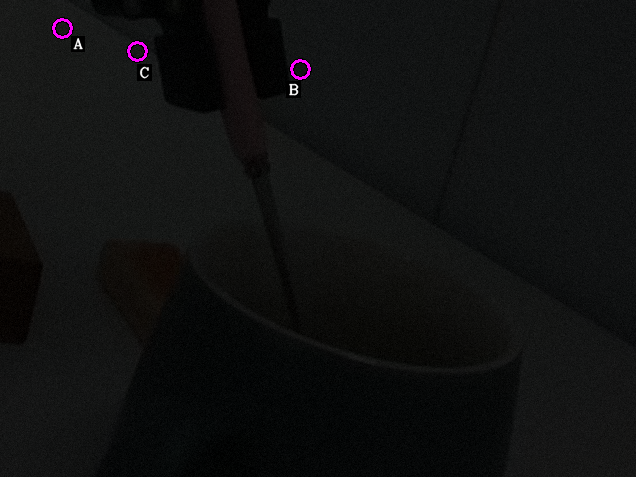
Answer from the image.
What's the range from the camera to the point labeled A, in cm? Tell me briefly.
85.5 cm.
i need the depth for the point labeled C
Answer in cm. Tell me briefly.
85.7 cm from the camera.
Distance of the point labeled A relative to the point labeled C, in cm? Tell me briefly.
That's roughly 4.9 cm.
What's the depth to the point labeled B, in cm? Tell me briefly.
The point labeled B sits about 75.5 cm away.
